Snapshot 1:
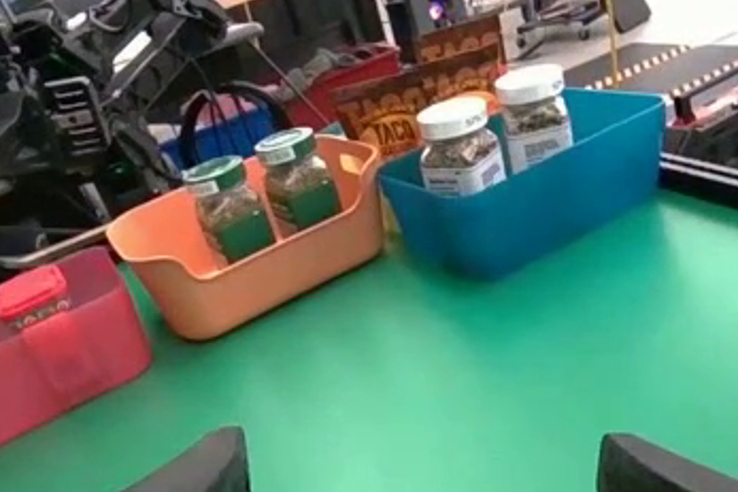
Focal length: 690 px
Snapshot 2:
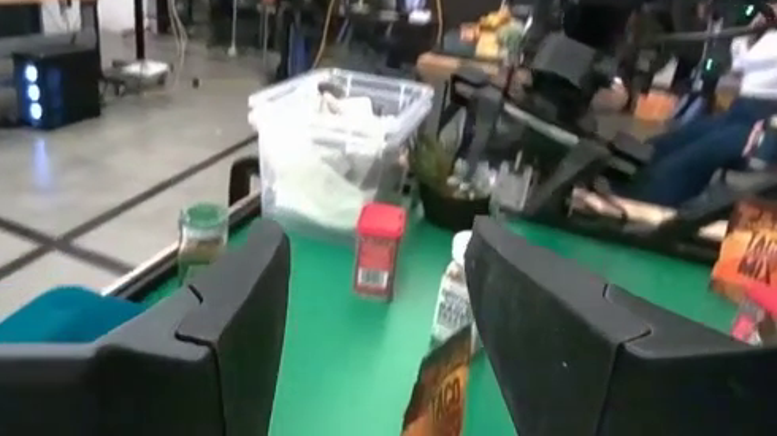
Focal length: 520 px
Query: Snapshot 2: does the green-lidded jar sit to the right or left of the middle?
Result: left
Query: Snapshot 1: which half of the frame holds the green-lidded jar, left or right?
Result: left
